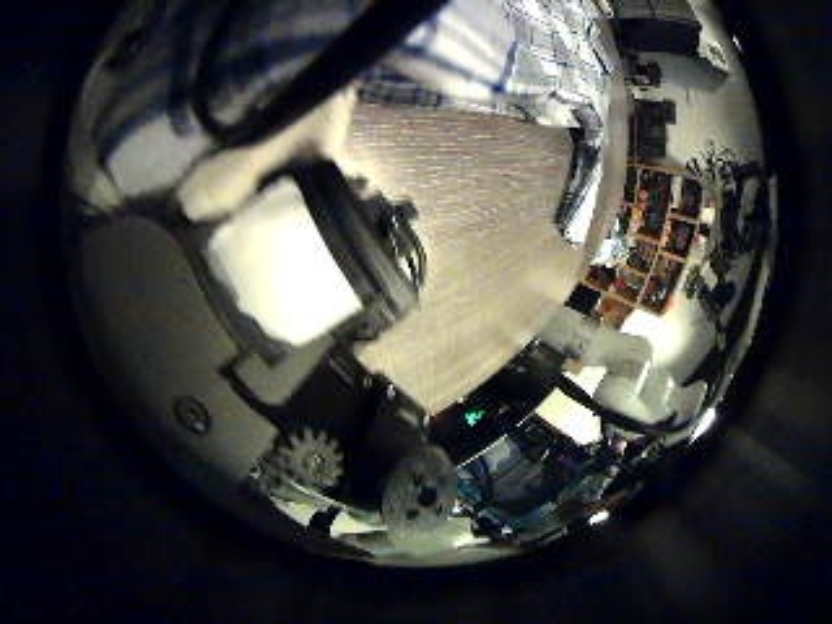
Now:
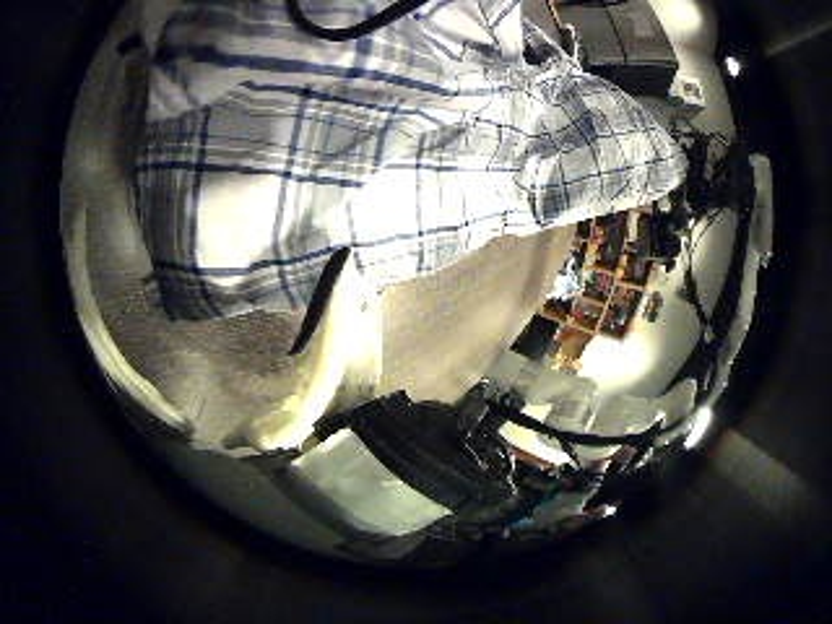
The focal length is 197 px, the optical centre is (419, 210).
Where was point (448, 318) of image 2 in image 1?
[523, 232]
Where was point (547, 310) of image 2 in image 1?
[589, 279]
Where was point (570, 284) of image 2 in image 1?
[616, 249]
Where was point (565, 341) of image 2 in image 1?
[606, 313]
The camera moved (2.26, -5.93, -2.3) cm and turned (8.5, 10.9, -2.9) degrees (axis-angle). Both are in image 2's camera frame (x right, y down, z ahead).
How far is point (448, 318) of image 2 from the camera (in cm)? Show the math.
In image 1: (523, 232)
Lens distortion: too large to triangulate
Depth ≈ 16.5 cm
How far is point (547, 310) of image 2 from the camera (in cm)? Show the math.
In image 1: (589, 279)
Lens distortion: too large to triangulate
Depth ≈ 206.6 cm
